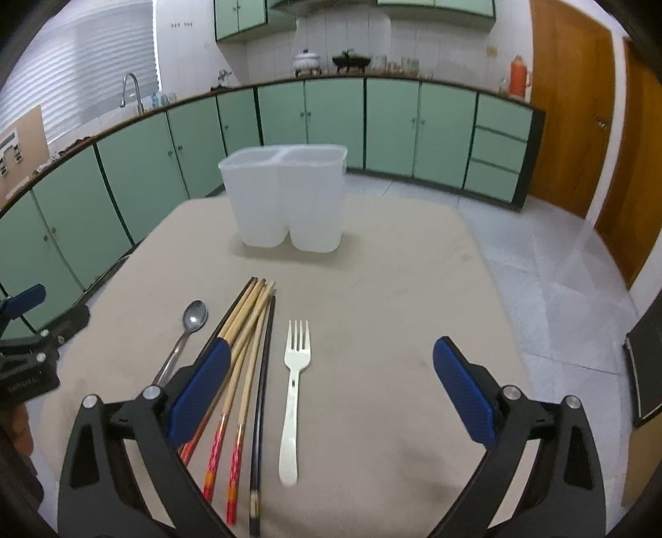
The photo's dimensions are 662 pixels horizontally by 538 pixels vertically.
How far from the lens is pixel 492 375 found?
19.0cm

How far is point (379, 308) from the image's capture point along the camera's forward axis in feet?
0.851

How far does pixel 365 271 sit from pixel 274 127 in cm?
197.7

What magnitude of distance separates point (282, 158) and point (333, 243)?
0.405 ft

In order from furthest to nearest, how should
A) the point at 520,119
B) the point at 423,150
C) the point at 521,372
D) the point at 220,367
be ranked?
1. the point at 423,150
2. the point at 520,119
3. the point at 521,372
4. the point at 220,367

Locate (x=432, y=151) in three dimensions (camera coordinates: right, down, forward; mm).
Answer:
(655, -787, 1450)

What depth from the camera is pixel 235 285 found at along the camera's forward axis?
0.951 feet

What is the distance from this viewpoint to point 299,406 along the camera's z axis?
185mm

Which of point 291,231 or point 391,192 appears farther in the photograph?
point 391,192

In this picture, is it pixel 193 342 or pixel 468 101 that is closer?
pixel 193 342

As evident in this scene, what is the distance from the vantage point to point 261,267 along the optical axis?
1.026 ft

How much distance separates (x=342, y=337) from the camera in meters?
0.235

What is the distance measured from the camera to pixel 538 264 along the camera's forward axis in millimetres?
1026

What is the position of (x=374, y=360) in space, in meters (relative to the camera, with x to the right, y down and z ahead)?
(0.038, 0.080, 0.215)

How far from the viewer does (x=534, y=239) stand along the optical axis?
1188 millimetres

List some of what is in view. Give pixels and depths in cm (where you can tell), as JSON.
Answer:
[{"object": "sink tap", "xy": [139, 102]}, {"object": "orange thermos", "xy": [519, 76]}, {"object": "dark countertop", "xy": [393, 75], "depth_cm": 121.6}, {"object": "black wok", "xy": [350, 61], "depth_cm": 138.2}, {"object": "white pot", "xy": [307, 62], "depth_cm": 149.7}]

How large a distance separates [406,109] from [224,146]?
1295 millimetres

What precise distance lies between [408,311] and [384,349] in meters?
0.052
